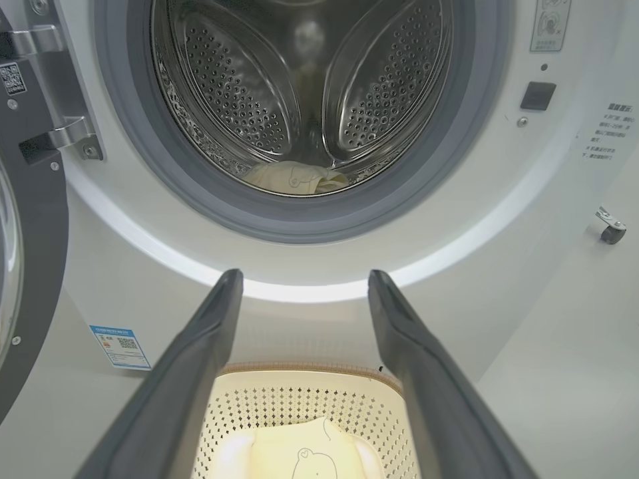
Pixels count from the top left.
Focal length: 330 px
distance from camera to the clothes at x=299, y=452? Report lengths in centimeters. 44.4 cm
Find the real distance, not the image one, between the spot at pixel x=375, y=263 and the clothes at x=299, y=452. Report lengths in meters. 0.284 m
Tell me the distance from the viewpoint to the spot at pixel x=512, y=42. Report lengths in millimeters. 244 mm
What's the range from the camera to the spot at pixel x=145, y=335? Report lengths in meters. 0.442 m
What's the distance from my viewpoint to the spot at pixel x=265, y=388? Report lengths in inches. 16.8 in
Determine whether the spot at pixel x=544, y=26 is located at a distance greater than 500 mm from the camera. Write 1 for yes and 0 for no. 0
